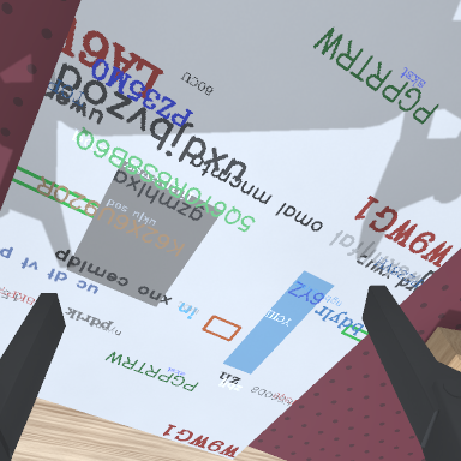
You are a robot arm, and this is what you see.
How big is the gap between the gripper tips and the book?
Answer: 1.4 in
In which direction and by how much should the end effector translate sideways to align with the surface at 382,439?
Answer: 4.0 in to the right
aligned with the surface at 455,325 within 2 in?
Answer: no
What is the depth value of the surface at 382,439?
Answer: 9.9 in
lateral offset of the surface at 67,83 from the gripper fingers?
Answer: 1.6 in to the left
